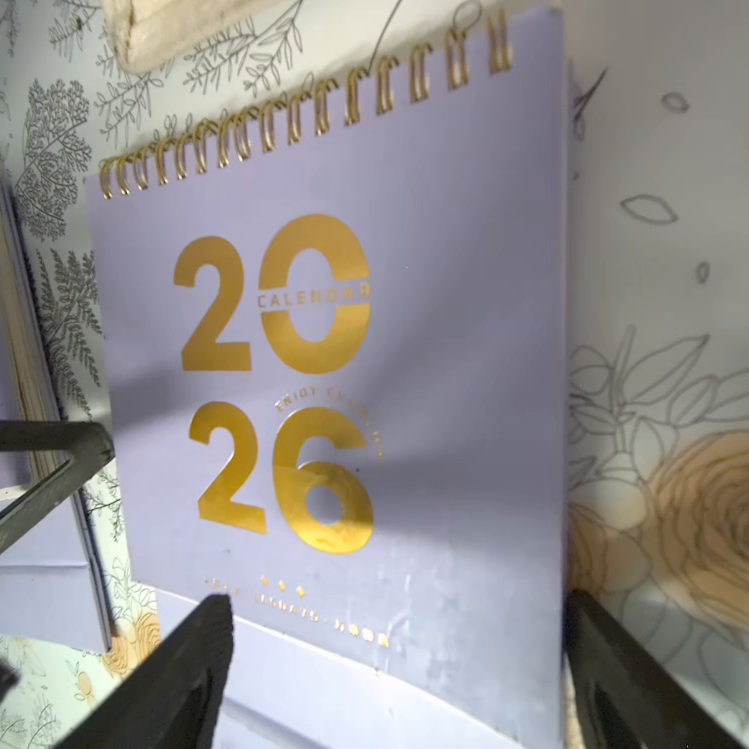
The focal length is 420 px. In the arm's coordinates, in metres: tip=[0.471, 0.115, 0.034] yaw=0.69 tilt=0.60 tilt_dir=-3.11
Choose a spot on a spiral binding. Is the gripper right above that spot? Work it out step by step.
Spiral binding: pixel (229, 131)
Going straight down, the gripper lands at: (422, 581)
Offset right in the image ~ -0.063 m
Offset up in the image ~ 0.114 m
Image right, in the arm's axes = (cos(yaw), sin(yaw)) = (cos(0.69), sin(0.69)) = (0.771, 0.637)
Image up, in the arm's axes = (-sin(yaw), cos(yaw)) = (-0.637, 0.771)
Move = offset right * image right + offset up * image up = -0.063 * (0.771, 0.637) + 0.114 * (-0.637, 0.771) = (-0.121, 0.048) m
Target = tip + move = (0.471, 0.115) + (-0.121, 0.048) = (0.350, 0.163) m
Distance to move = sqrt((-0.121)**2 + 0.048**2) = 0.130 m
Lined up (within 0.02 m)? 0.130 >= 0.02, so no
